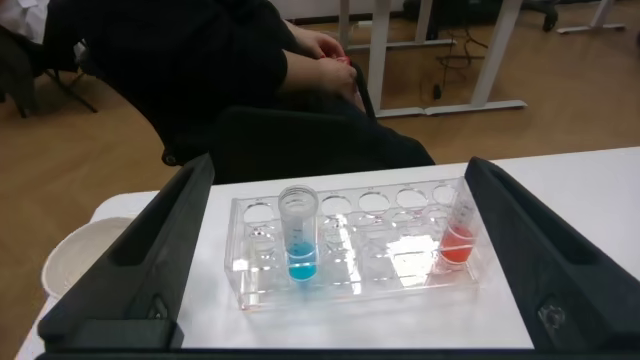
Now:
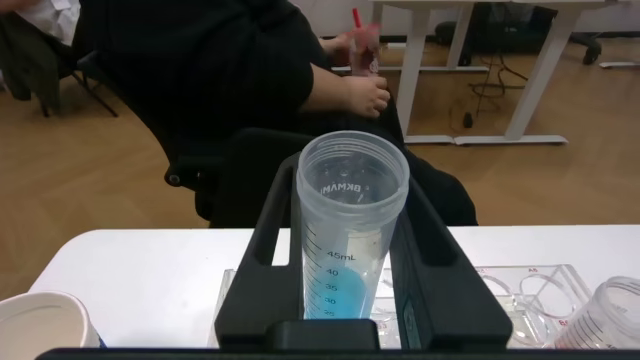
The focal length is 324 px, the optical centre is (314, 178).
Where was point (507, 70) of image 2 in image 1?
[473, 41]
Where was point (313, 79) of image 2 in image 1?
[287, 63]
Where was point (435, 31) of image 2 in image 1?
[403, 7]
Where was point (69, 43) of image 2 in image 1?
[40, 41]
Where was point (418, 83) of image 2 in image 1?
[387, 59]
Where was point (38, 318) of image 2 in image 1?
[114, 233]
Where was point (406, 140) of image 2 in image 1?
[378, 114]
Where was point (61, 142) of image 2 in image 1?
[44, 141]
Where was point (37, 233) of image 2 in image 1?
[35, 229]
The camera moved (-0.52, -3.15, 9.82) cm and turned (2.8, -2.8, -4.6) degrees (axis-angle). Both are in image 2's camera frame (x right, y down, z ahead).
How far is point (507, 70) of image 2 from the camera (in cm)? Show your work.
Same point in image 1: (473, 41)
Lens distortion: small
With the camera's turn undone = (473, 41) rotated by (-2.8, 2.8, 4.6) degrees = (500, 70)
Parallax in x = 500 - 507 = -7 px, too small to triangulate
Estimated depth ≈ 238.7 cm
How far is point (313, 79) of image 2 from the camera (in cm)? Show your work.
Same point in image 1: (287, 63)
Lens distortion: small
With the camera's turn undone = (287, 63) rotated by (-2.8, 2.8, 4.6) degrees = (312, 80)
Parallax in x = 312 - 313 = -1 px, too small to triangulate
Estimated depth ≈ 54.6 cm
